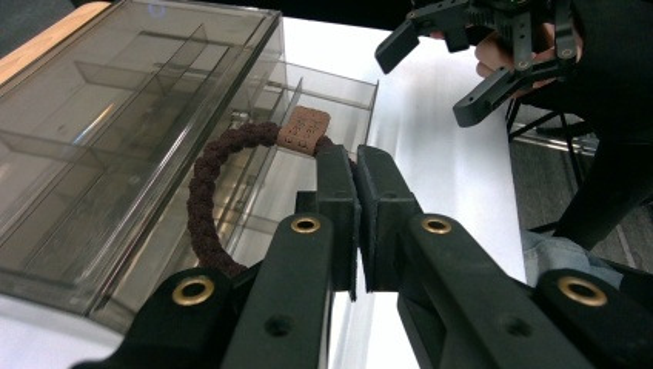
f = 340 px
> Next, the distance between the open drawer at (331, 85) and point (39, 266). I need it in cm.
23.2
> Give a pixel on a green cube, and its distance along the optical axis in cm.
Not found.
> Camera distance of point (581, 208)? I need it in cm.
44.8
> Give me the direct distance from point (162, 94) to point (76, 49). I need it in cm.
8.4
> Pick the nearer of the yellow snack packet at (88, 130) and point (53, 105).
Not in frame.
